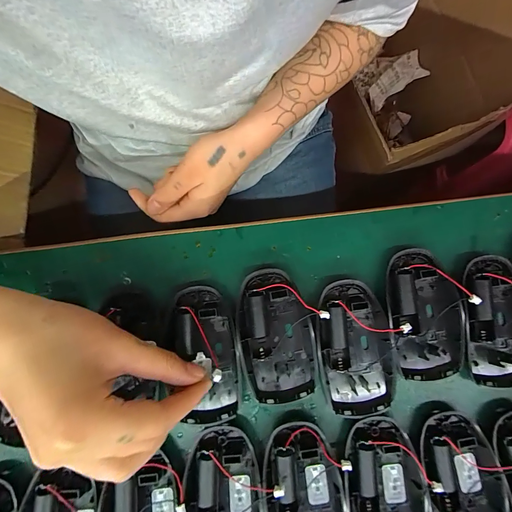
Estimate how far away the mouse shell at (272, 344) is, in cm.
23.8
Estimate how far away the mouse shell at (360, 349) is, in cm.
23.9
